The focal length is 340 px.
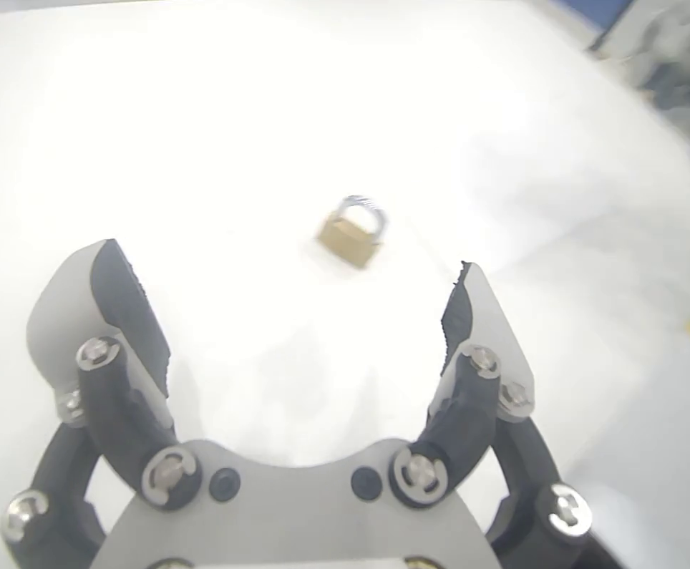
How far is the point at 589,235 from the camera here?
1.202ft

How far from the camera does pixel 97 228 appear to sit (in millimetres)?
218

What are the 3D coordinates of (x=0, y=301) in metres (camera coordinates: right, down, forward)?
(-0.210, 0.013, 0.181)

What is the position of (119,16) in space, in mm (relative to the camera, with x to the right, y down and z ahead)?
(-252, -301, 320)

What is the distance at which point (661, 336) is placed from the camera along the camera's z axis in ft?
1.125

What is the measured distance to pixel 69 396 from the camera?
0.072 meters

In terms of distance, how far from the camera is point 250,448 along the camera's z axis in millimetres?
198

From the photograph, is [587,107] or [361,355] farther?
[587,107]

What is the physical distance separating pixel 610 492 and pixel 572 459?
0.037 m

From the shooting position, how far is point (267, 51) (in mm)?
362

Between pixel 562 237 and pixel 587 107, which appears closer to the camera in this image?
pixel 562 237

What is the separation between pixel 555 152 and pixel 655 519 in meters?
0.366

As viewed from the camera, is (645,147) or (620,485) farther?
(645,147)

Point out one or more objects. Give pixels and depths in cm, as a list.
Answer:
- brass padlock (349, 239): 24.9 cm

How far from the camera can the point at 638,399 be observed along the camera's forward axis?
30.2cm

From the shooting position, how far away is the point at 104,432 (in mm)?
65

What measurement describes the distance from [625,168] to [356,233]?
17.04 inches

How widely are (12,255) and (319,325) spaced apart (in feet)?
0.689
